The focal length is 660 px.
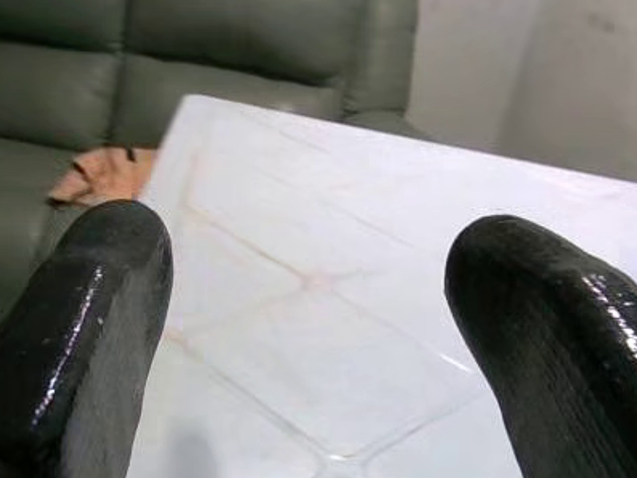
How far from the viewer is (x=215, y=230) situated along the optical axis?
452mm

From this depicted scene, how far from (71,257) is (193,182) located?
45.2 cm

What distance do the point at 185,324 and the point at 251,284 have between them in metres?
0.063

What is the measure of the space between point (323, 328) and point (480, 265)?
0.285m

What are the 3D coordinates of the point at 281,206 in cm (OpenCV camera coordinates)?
(-2.9, -2.6, 51.8)

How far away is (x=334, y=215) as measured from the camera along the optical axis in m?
0.527

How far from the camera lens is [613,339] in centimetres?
7.0

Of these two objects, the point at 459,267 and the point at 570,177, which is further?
the point at 570,177

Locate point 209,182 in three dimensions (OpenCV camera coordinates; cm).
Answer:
(-8.9, -4.7, 52.9)

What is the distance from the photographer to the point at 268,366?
0.334m

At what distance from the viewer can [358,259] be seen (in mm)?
467

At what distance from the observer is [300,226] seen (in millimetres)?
492

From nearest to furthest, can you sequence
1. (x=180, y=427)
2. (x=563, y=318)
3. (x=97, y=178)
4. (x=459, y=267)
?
(x=563, y=318), (x=459, y=267), (x=180, y=427), (x=97, y=178)

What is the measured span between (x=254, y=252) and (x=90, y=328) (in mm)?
371

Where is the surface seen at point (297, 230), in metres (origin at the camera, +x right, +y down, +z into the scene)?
(-0.016, -0.007, 0.484)

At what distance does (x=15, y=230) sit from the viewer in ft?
3.142

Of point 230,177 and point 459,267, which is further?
point 230,177

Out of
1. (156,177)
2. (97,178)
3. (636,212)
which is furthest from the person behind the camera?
(97,178)

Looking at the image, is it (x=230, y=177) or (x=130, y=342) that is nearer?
(x=130, y=342)

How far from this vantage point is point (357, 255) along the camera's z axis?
469mm

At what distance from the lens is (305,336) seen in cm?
36.5

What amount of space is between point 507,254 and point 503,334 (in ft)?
0.035

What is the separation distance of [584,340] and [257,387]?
259 millimetres
